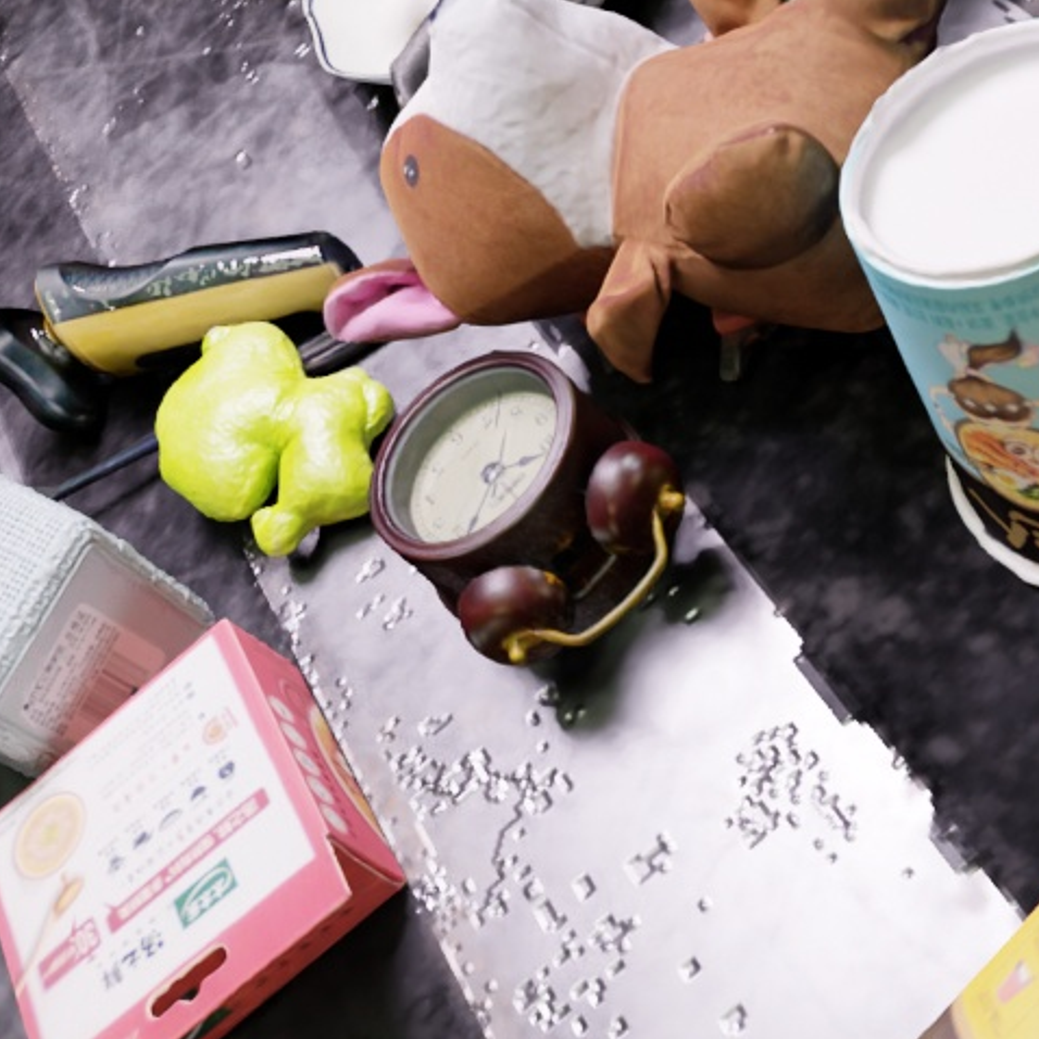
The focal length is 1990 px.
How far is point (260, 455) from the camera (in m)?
0.690
